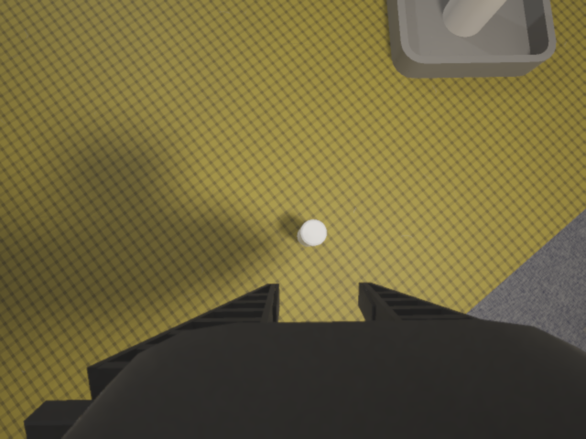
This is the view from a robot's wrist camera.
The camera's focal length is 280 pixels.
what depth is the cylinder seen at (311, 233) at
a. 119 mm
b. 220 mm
b
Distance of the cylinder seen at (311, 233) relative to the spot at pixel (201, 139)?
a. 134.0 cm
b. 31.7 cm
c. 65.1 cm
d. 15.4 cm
d
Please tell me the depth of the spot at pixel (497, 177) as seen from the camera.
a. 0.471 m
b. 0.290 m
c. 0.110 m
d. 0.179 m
b
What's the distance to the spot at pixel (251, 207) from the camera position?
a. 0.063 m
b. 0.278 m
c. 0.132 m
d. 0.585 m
b
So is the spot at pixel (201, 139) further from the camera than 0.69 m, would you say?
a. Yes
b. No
b
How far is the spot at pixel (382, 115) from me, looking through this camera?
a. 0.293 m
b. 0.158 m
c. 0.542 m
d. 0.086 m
a
